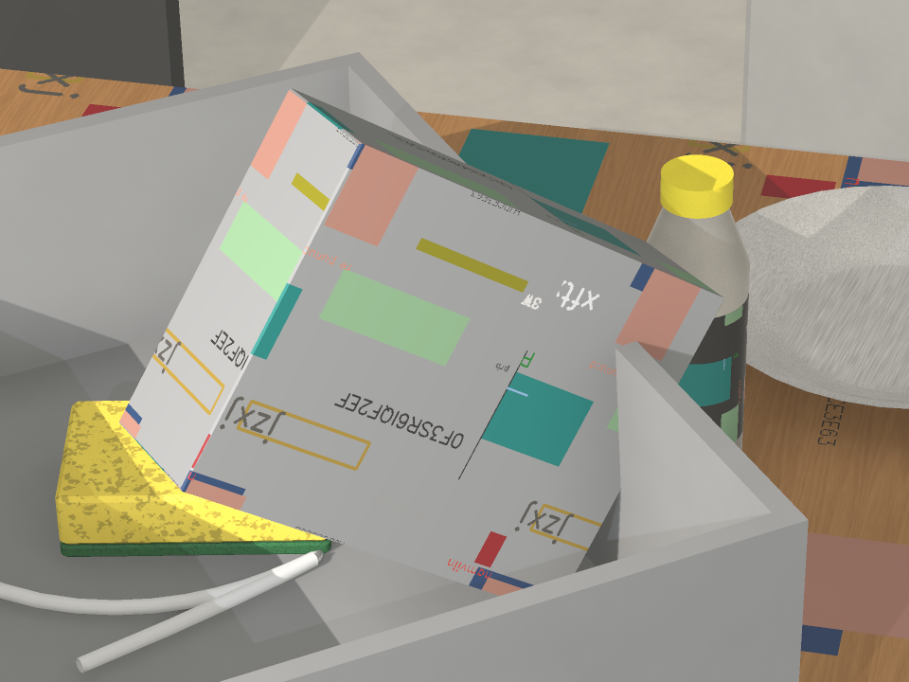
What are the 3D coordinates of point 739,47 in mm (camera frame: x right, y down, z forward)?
(282, -289, 3063)

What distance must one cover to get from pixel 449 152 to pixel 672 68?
1.71 meters

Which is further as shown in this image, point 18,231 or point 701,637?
point 18,231

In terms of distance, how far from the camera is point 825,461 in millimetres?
1350

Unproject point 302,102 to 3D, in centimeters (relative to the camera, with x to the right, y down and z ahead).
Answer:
(-5.7, -8.9, 115.6)

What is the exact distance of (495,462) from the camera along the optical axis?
3.953 ft

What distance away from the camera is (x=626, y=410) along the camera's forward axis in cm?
121.6

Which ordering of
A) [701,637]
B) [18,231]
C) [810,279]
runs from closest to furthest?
1. [701,637]
2. [18,231]
3. [810,279]

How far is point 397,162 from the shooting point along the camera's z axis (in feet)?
3.70

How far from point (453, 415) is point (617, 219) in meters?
0.36

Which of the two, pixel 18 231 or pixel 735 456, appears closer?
pixel 735 456

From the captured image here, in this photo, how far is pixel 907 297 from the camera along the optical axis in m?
1.45

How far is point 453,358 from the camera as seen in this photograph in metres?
1.18

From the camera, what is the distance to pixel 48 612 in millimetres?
1265

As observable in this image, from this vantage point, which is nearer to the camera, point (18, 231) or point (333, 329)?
point (333, 329)

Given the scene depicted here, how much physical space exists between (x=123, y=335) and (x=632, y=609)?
0.41 metres

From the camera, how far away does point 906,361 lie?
1.41 metres

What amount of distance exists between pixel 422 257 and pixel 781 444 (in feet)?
0.90

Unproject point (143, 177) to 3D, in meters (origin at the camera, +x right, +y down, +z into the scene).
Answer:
(-0.139, -0.073, 1.390)

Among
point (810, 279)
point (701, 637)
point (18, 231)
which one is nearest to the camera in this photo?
point (701, 637)

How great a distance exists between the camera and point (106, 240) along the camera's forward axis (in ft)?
4.59

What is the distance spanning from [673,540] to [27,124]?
1.785 ft

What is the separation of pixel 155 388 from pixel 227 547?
136 mm
